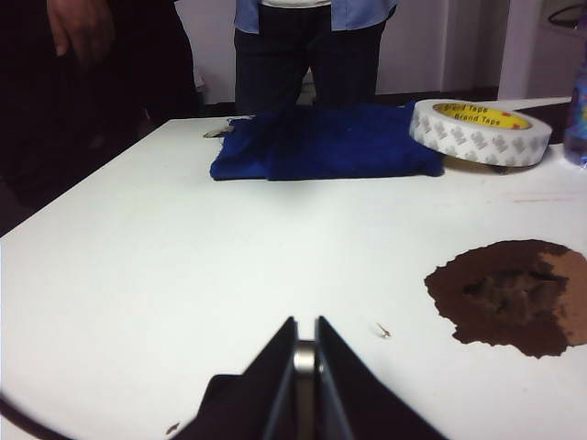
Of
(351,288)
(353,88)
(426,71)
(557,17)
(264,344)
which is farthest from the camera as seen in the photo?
(426,71)

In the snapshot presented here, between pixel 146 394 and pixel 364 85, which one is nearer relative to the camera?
pixel 146 394

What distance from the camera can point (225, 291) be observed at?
0.231 metres

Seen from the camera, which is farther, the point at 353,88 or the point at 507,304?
the point at 353,88

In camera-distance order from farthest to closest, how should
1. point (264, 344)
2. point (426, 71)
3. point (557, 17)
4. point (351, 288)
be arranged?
point (426, 71), point (557, 17), point (351, 288), point (264, 344)

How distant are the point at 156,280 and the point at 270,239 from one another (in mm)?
75

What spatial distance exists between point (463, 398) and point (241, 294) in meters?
0.118

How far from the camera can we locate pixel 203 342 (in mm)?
199

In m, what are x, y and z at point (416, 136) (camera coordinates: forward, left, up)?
(0.355, -0.100, 0.070)

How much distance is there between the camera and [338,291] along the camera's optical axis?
22.4 cm

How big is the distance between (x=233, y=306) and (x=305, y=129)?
0.827 feet

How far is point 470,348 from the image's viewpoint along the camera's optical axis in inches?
7.35

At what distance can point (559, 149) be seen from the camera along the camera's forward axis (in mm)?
364

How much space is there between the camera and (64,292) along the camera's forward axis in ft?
0.809

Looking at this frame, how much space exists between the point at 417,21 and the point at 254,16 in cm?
219.0

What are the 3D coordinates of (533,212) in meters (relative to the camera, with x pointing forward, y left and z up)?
(0.283, -0.158, 0.005)

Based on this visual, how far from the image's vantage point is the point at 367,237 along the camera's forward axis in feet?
0.879

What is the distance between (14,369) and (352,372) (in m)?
0.194

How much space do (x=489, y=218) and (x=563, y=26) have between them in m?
1.646

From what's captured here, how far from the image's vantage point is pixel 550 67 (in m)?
1.595

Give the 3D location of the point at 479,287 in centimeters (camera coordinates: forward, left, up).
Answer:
(22.1, -9.5, -3.6)

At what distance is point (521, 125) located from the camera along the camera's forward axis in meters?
0.366

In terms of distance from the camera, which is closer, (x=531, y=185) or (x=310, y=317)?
(x=310, y=317)
